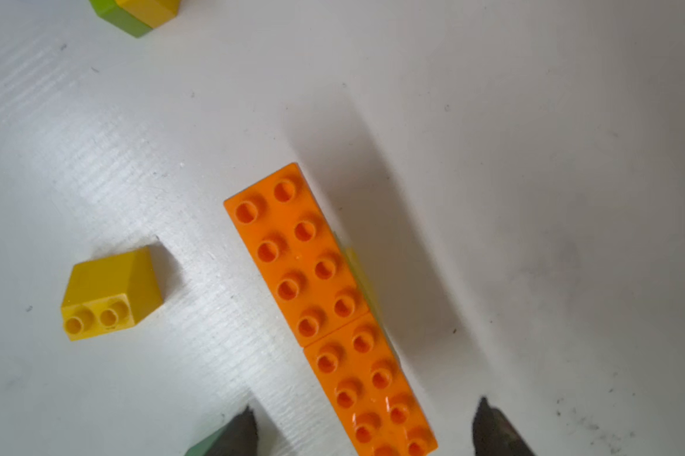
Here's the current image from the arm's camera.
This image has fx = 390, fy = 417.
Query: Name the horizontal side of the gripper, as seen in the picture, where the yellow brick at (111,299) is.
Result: left
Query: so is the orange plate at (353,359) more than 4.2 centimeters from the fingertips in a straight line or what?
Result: yes
